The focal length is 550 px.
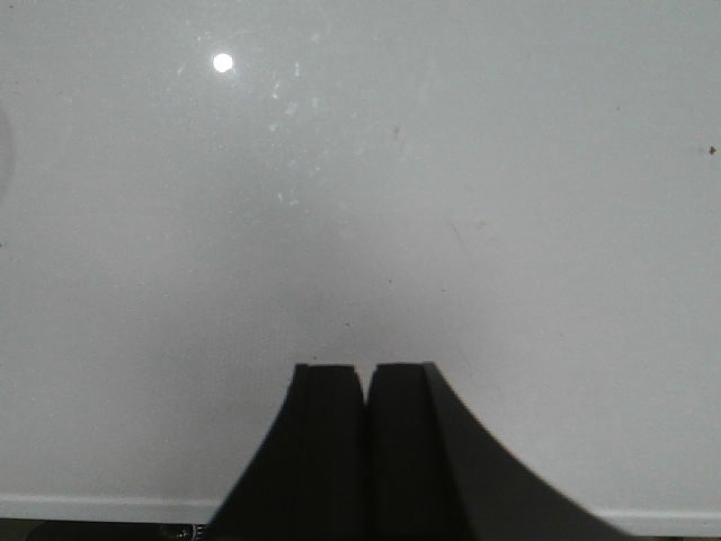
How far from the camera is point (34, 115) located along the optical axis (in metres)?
0.286

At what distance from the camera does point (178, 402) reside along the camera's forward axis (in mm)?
255

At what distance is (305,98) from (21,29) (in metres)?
0.157

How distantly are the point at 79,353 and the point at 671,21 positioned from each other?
33.3 cm

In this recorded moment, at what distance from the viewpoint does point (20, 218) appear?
0.275 meters

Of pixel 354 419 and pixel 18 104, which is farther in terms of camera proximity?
pixel 18 104

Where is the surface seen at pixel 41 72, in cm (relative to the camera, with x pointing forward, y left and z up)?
(29.0, 16.4, 9.6)

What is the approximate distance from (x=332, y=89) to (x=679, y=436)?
22.7cm

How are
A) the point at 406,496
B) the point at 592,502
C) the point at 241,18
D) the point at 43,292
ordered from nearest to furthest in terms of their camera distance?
the point at 406,496, the point at 592,502, the point at 43,292, the point at 241,18

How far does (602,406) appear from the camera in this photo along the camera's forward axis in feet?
0.814

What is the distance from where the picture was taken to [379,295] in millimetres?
261

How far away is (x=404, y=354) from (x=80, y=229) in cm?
16.8

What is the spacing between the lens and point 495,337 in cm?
25.5

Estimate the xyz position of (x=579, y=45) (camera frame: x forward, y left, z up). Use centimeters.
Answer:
(28.2, -11.2, 10.7)

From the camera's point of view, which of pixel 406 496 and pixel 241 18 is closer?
pixel 406 496

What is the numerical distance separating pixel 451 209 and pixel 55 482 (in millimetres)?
220

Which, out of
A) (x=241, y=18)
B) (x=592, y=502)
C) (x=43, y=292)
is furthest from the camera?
(x=241, y=18)

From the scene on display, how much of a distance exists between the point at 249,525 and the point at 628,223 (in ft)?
0.799

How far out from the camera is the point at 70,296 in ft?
0.874

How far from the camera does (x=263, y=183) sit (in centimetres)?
27.4

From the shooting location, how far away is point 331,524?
71 millimetres

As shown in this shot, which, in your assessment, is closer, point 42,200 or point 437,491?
point 437,491

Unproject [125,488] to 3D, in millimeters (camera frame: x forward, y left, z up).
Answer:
(249, 103, -103)
